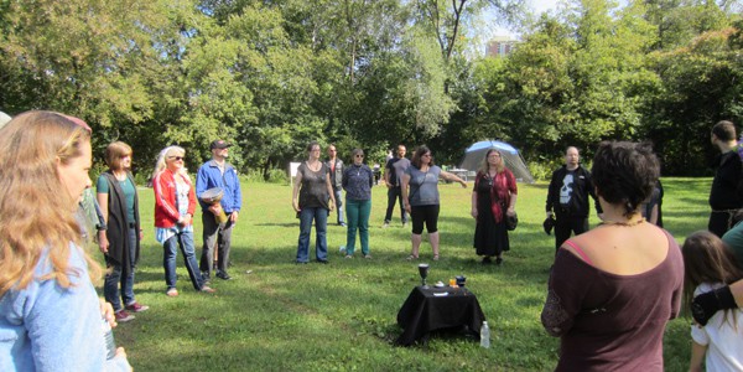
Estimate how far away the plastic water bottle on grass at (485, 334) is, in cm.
445.5
